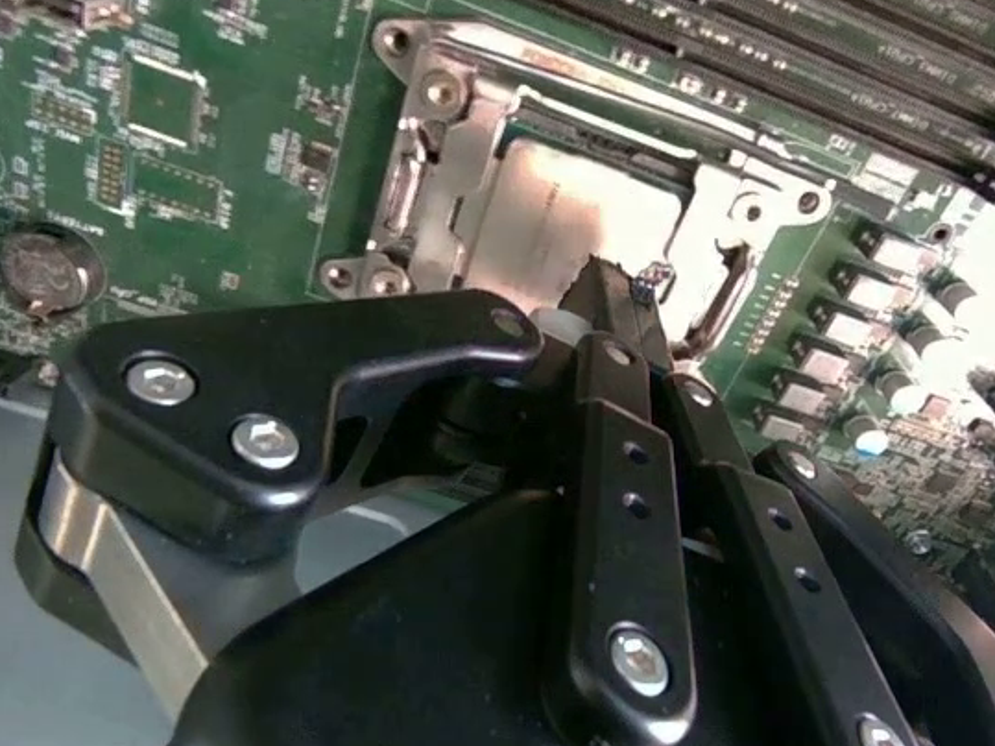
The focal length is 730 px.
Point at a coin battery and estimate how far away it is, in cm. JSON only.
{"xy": [45, 266], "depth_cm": 16.9}
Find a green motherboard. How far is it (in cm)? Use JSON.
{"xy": [207, 119], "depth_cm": 15.7}
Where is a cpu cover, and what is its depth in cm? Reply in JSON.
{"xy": [447, 100], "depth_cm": 14.7}
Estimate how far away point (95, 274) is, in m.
0.173
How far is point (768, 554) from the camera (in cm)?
8.5
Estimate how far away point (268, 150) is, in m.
0.160
